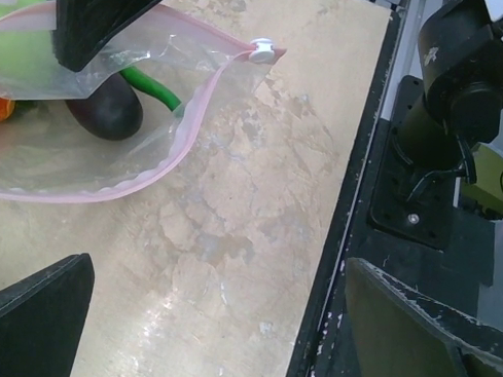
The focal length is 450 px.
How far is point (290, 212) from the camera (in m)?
0.377
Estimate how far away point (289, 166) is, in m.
0.402
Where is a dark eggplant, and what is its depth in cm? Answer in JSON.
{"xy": [107, 112], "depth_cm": 33.1}
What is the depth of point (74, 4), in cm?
21.2
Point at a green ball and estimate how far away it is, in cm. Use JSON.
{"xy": [10, 53], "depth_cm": 21.5}
